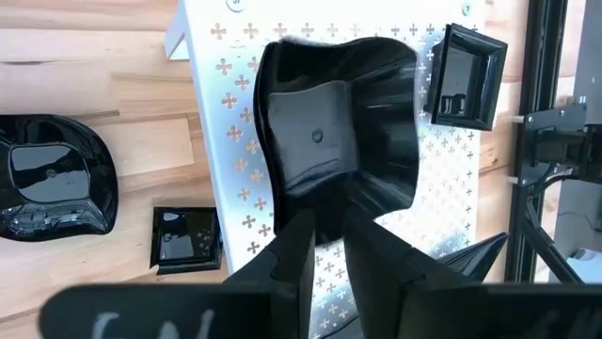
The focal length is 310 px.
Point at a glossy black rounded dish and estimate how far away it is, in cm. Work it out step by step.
Position in the image: (59, 196)
Edges: (59, 116), (59, 237)
Apparent span = 237 − 116 = 121 px
Real span ≈ 8.6 cm
Depth = focal length × real span / apparent span = 310 × 8.6 / 121 = 22.0 cm
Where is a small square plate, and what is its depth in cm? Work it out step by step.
Position in the image: (186, 243)
Edges: (186, 207), (186, 271)
Apparent span = 271 − 207 = 64 px
Real span ≈ 6.0 cm
Depth = focal length × real span / apparent span = 310 × 6.0 / 64 = 29.1 cm
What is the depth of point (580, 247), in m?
2.865
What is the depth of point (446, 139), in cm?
23.2
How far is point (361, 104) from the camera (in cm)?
14.5
